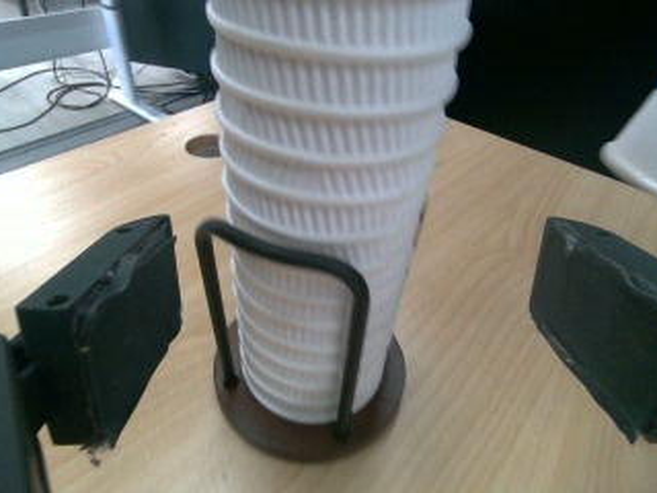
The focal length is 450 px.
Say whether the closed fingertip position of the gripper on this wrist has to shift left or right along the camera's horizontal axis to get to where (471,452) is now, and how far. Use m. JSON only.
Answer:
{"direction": "right", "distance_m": 0.064}

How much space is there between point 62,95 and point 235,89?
2128 millimetres

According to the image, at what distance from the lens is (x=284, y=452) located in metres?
0.214

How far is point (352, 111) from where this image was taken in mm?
117

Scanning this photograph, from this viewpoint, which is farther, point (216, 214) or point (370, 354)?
point (216, 214)

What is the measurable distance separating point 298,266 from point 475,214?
28.4 centimetres

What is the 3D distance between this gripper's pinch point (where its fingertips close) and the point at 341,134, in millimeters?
35

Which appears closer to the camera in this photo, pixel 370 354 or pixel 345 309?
pixel 345 309

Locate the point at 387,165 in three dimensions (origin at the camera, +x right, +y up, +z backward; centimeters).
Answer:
(1.7, 2.4, -13.2)

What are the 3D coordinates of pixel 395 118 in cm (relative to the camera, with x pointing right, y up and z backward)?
(1.8, 3.5, -12.2)

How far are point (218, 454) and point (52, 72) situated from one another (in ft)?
7.729

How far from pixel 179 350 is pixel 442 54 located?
0.220 meters

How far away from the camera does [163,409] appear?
9.27 inches

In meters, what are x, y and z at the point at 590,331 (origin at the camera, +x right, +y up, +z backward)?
(0.048, -0.016, -0.081)

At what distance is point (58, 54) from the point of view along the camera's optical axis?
1.559m

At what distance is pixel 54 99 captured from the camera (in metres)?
1.827

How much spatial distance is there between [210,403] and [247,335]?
0.208 feet

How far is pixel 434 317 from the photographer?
298 millimetres

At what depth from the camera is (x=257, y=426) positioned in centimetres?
22.1

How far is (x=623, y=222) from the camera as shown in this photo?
1.310 feet

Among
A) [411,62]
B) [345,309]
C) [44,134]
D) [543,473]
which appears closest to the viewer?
[411,62]

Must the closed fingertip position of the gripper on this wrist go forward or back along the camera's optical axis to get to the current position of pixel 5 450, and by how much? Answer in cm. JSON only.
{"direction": "back", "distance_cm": 6.4}

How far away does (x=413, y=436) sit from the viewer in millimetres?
234

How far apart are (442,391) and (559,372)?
0.077 m

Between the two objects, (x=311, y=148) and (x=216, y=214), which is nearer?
(x=311, y=148)

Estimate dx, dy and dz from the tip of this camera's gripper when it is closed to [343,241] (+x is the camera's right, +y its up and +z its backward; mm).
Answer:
(-5, 4, -35)

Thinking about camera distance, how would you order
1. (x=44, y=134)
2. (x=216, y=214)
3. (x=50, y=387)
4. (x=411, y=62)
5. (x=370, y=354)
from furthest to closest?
(x=44, y=134) > (x=216, y=214) > (x=370, y=354) > (x=411, y=62) > (x=50, y=387)
